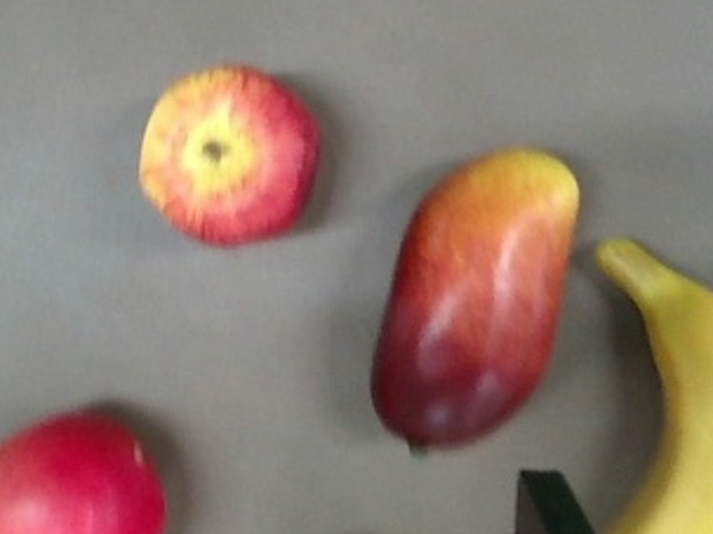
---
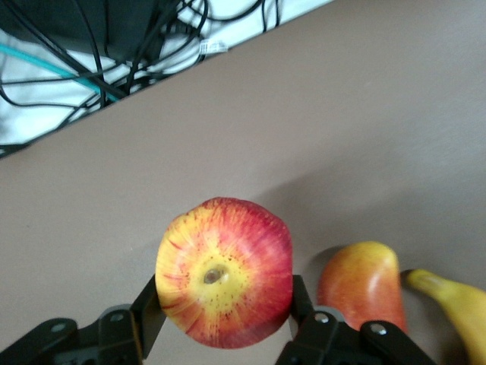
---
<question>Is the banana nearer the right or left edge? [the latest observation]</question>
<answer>Right.</answer>
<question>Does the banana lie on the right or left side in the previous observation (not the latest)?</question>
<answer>Right.</answer>
